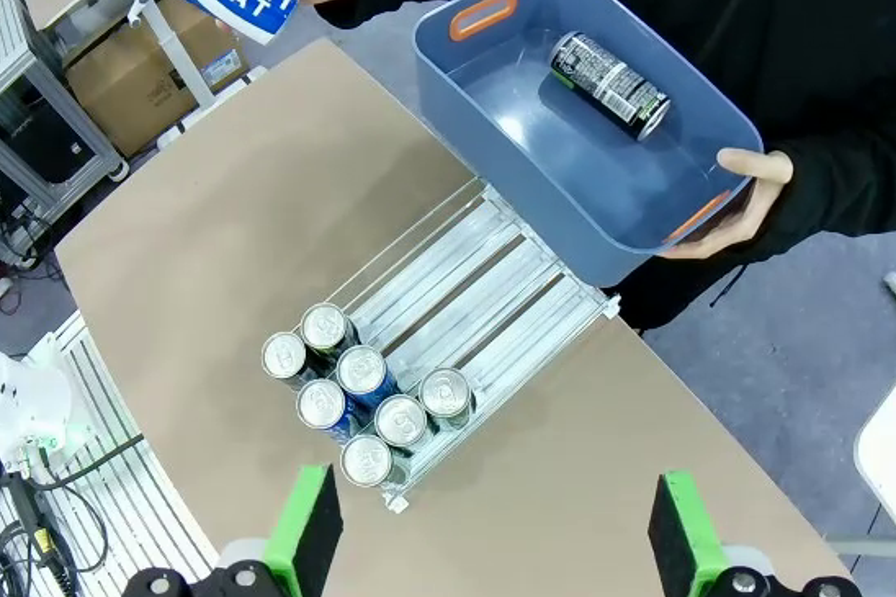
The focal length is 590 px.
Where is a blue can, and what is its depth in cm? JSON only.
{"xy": [365, 377], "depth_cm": 58.8}
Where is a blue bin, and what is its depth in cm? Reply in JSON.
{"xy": [609, 198], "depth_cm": 53.3}
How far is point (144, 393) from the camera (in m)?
0.73
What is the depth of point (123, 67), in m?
1.57
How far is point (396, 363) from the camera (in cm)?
73.0
